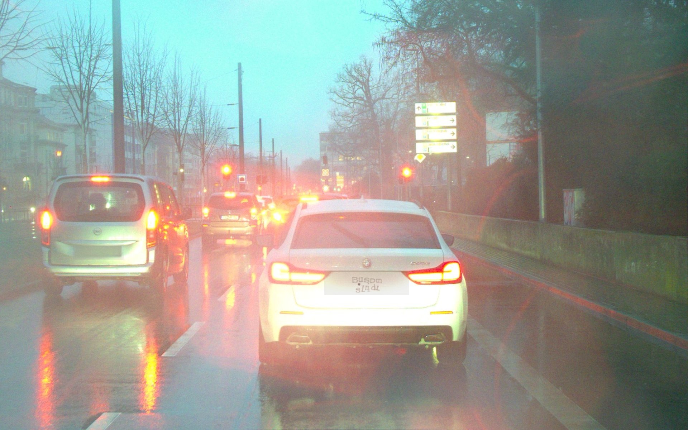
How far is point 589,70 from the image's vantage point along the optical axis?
23.8 m

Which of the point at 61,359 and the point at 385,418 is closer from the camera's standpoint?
the point at 385,418

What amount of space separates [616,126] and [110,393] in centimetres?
1146

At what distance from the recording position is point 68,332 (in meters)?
17.3

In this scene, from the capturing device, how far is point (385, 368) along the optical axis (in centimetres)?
991

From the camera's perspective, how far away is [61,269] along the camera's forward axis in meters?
17.3

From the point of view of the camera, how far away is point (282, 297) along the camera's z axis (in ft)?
32.7

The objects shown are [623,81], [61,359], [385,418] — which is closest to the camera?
[385,418]

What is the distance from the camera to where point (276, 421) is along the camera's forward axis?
32.4 feet

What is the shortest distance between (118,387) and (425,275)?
850 cm

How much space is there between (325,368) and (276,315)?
591mm

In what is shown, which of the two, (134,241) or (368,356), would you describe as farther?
(134,241)

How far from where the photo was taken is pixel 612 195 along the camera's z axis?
25.3m

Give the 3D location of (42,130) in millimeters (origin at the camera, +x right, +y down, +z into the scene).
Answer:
(-4217, -1125, 17278)

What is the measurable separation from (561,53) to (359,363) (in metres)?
22.4

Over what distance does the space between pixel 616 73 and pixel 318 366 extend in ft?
50.2

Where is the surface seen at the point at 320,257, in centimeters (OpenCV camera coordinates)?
(-17, 37, 996)

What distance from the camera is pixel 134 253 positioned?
17407 mm

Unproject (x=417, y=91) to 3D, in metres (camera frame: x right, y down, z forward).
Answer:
(3.27, -5.12, 52.92)

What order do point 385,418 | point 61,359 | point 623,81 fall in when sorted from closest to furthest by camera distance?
1. point 385,418
2. point 61,359
3. point 623,81

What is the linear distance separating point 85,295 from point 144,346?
111 centimetres

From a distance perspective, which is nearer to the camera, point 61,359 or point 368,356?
point 368,356

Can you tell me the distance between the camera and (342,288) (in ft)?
32.5
